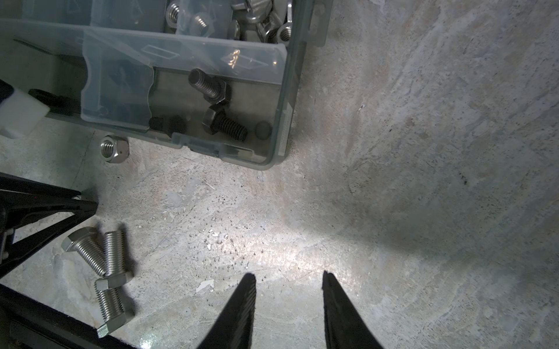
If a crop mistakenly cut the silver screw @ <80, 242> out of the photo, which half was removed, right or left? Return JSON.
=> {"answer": "left"}
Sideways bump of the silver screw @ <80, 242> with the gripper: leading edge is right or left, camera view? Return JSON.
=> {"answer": "left"}
